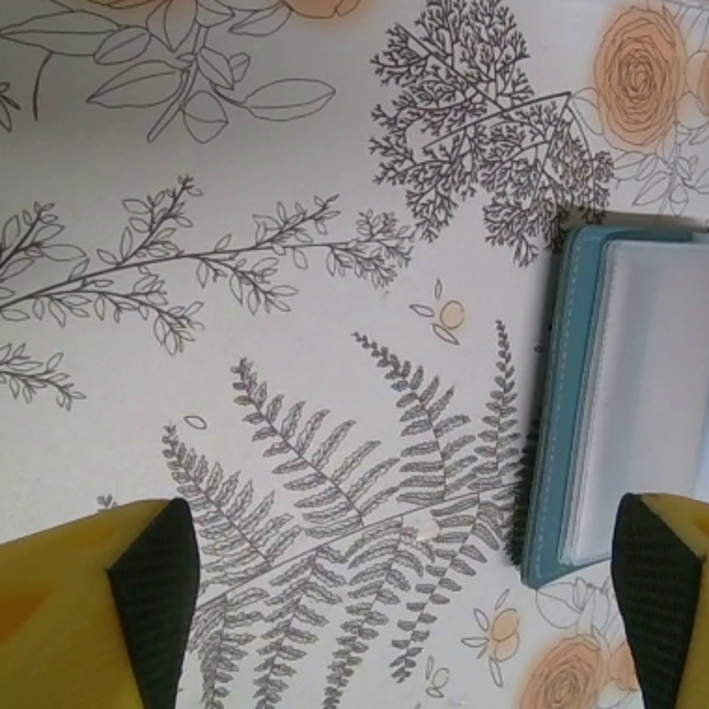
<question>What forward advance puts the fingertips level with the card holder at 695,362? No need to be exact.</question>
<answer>12 cm</answer>
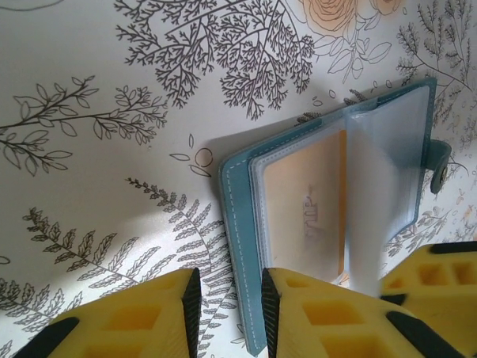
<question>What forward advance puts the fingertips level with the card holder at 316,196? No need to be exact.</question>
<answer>5 cm</answer>
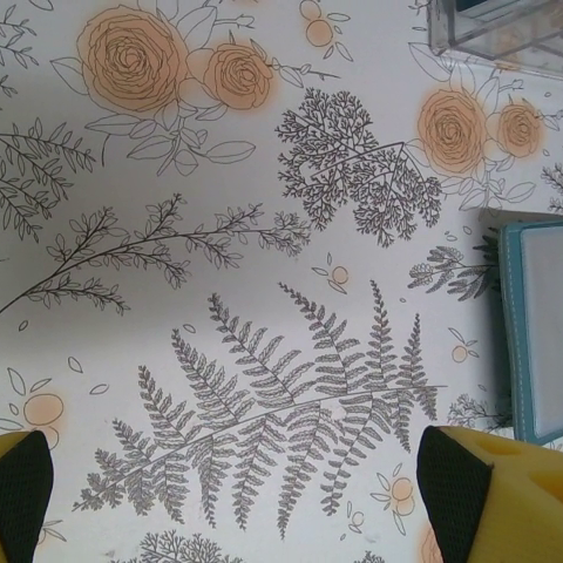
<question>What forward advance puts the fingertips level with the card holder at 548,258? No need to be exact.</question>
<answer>13 cm</answer>
